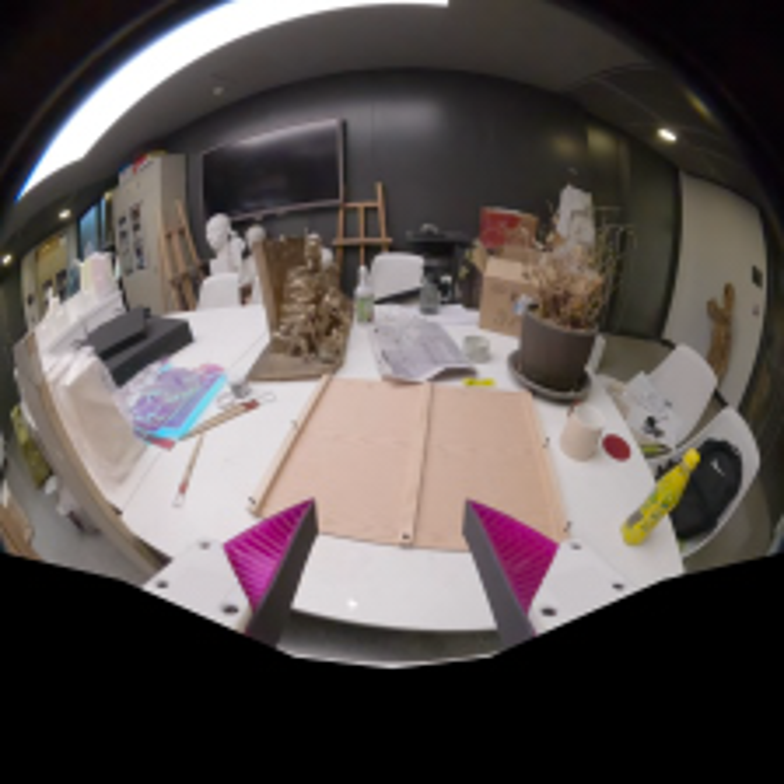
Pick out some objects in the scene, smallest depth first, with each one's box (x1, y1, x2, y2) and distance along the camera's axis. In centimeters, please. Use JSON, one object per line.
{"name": "white mug", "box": [560, 406, 606, 462], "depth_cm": 55.0}
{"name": "beige folding board", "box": [252, 378, 567, 550], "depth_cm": 59.9}
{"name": "dark red round lid", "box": [602, 434, 630, 462], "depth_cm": 60.3}
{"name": "potted dried plant", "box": [514, 210, 634, 392], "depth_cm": 69.0}
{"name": "cardboard box", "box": [480, 256, 536, 336], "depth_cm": 98.5}
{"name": "newspaper", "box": [371, 308, 476, 382], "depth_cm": 100.5}
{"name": "white chair", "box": [196, 273, 242, 312], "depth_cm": 188.5}
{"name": "white chair", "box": [371, 252, 424, 301], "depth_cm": 204.5}
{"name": "wall-mounted black television", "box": [203, 119, 343, 217], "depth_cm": 204.6}

